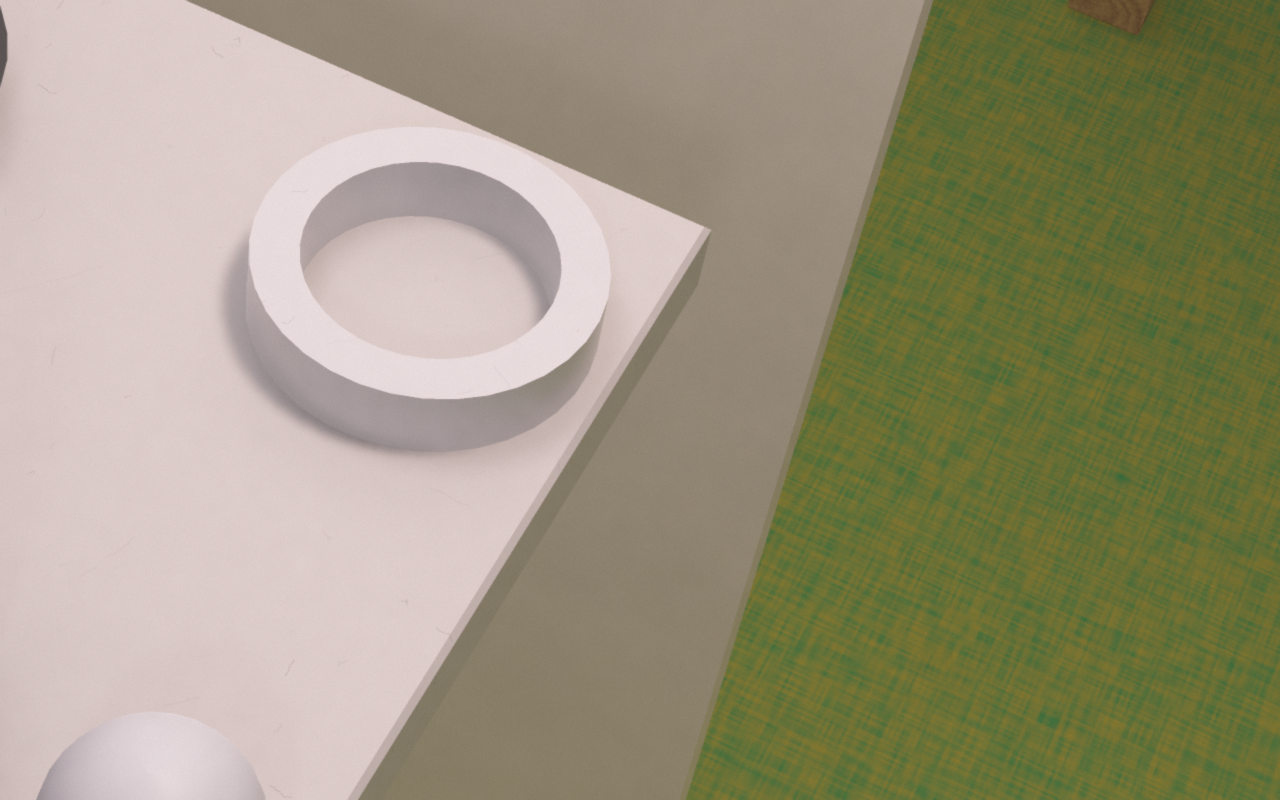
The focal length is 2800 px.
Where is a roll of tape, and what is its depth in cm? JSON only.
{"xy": [411, 385], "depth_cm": 78.0}
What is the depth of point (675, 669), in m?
1.402
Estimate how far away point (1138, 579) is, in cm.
187.4
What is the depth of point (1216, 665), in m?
1.839
